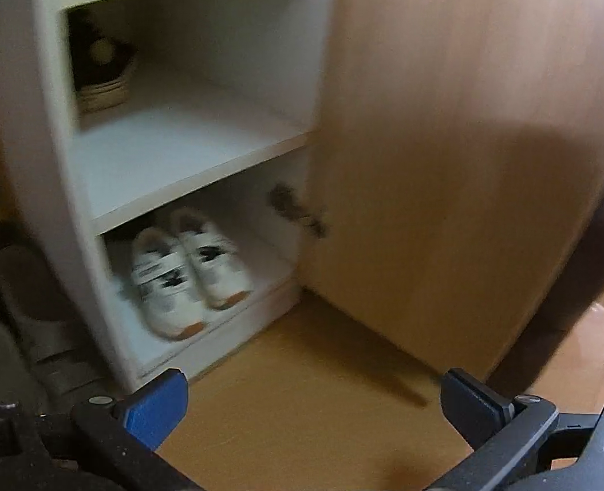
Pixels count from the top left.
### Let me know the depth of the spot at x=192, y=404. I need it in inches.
roughly 21.2 inches

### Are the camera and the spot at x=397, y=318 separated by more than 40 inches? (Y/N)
N

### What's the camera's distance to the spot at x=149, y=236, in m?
roughly 0.545 meters

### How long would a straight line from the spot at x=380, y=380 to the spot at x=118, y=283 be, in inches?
roughly 15.8 inches

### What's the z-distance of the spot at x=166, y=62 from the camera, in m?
roughly 0.622 meters

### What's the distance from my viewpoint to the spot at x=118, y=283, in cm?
roughly 56.7 centimeters

